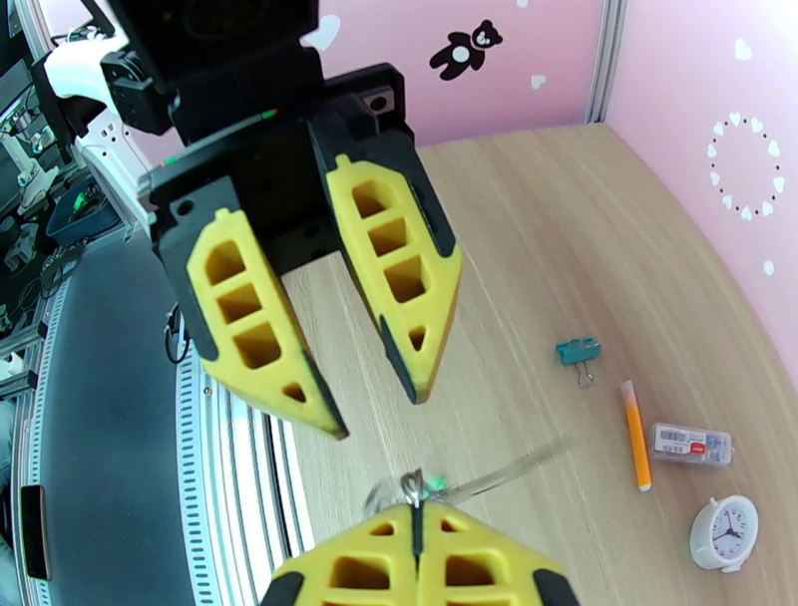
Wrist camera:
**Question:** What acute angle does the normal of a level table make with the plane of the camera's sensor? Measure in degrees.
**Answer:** 55

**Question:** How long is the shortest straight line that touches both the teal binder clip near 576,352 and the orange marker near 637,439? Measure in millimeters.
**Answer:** 34

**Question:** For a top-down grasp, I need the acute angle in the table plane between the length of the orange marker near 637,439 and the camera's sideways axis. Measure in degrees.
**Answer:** 90

